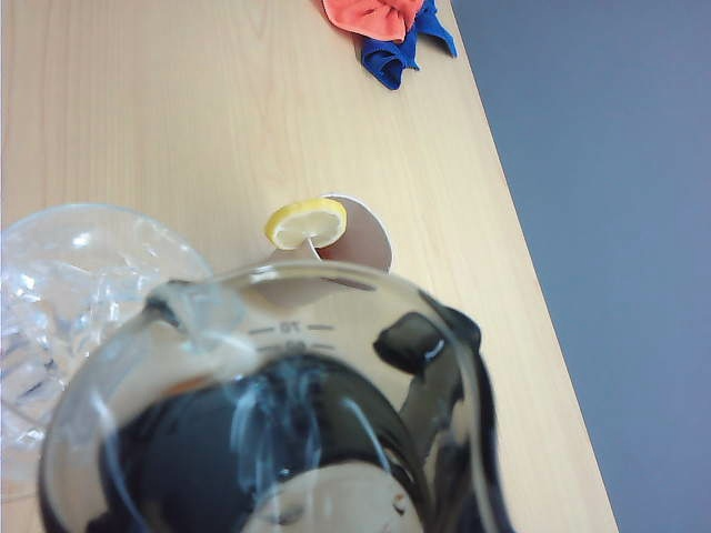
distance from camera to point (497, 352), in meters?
0.564 m.
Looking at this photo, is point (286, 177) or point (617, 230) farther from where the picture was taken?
Point (617, 230).
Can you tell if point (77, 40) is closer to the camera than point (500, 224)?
Yep.
